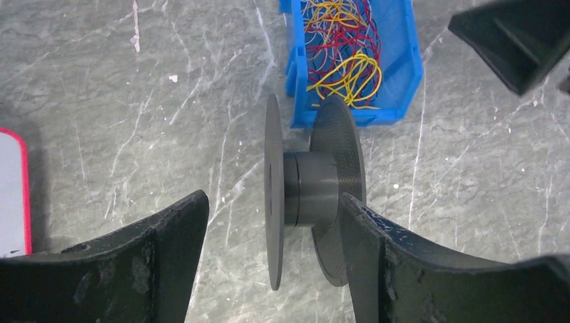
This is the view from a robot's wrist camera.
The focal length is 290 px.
1. How far is it, along the gripper's heading, from the fingertips to the blue bin @ x=402, y=70? Use a full sentence.
The along-axis distance from the fingertips to the blue bin @ x=402, y=70 works out to 24.5 cm.
2. need to line the fingers up with the blue bin @ x=402, y=70, which way, left or right? Use a full sentence.
Compared with the jaws, the blue bin @ x=402, y=70 is off to the right.
